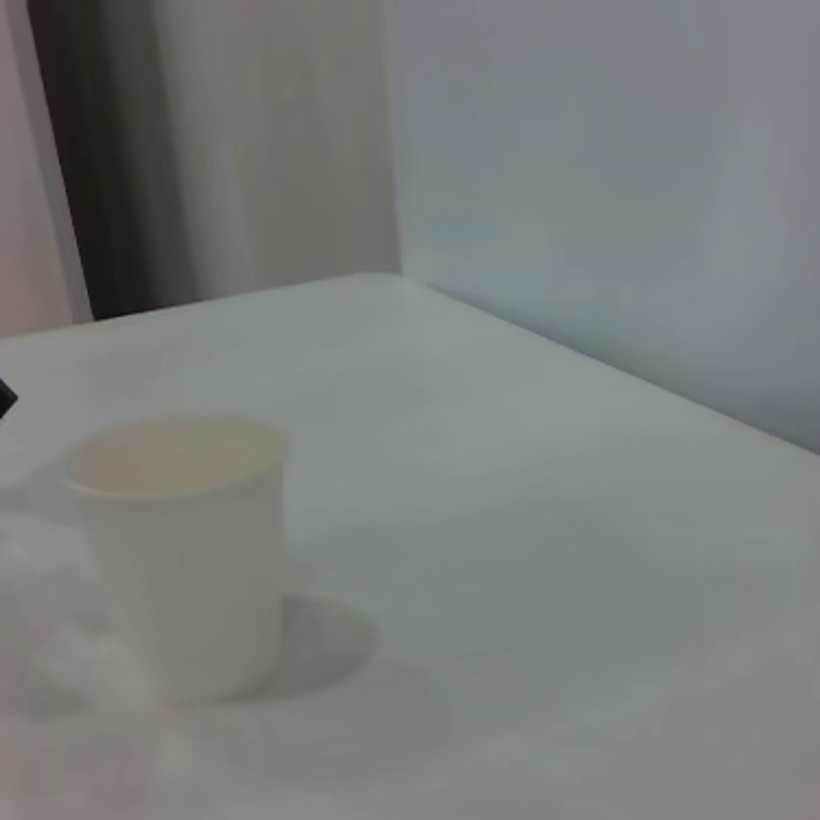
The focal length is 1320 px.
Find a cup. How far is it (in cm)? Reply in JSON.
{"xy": [180, 556], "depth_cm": 41.0}
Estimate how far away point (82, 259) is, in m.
2.021
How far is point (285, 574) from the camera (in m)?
0.524
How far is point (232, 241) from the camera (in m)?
1.468
